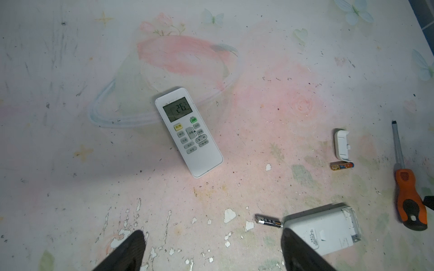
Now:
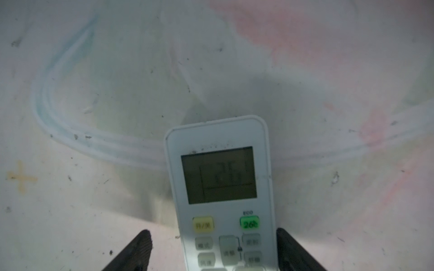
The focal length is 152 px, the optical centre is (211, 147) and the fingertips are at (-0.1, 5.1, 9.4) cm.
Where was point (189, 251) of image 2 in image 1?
[176, 139]
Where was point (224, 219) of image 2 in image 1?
[184, 122]
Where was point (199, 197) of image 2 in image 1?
[173, 119]
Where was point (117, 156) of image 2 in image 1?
[134, 124]
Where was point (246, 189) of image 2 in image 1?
[188, 110]
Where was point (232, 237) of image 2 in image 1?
[190, 127]
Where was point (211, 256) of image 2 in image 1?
[185, 137]
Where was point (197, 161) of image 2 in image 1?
[168, 107]
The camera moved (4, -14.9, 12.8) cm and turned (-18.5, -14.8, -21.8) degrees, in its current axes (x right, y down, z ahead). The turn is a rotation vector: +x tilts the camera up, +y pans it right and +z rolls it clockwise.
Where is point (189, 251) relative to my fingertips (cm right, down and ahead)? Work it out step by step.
Same point in image 1: (176, 139)
Lens distortion: small
With the camera's turn undone = (176, 139) rotated by (18.5, 14.8, 21.8) degrees = (230, 83)
Disparity in y = 83 - 251 = -168 px
Pixels from centre = 83 - 147 = -64 px
Depth = (focal length · move down - pixels from centre · move ahead) / disparity = (152 · (-14.9) - (-64) · 12.8) / (-168) = (-2264.8 - (-819.2)) / (-168) = -1445.6 / (-168) = 8.6 cm
Right of the camera ≈ -1.2 cm
Down from the camera ≈ 5.4 cm
Offset = (right, down, depth) - fingertips = (-1.2, 5.4, 8.6) - (-0.1, 5.1, 9.4) = (-1.1, 0.3, -0.8) cm
Would the fingertips close on that exact spot? yes
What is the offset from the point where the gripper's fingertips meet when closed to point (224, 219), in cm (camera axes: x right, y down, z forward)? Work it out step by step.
Same point in image 1: (184, 122)
Lens distortion: small
With the camera's turn undone = (184, 122) rotated by (18.5, 14.8, 21.8) degrees = (245, 66)
Disparity in y = 66 - 219 = -153 px
Pixels from centre = 66 - 147 = -81 px
Depth = (focal length · move down - pixels from centre · move ahead) / disparity = (152 · (-14.9) - (-81) · 12.8) / (-153) = (-2264.8 - (-1036.8)) / (-153) = -1228 / (-153) = 8.0 cm
Right of the camera ≈ 0.7 cm
Down from the camera ≈ 3.5 cm
Offset = (right, down, depth) - fingertips = (0.7, 3.5, 8.0) - (-0.1, 5.1, 9.4) = (0.8, -1.6, -1.4) cm
Would the fingertips close on that exact spot? no
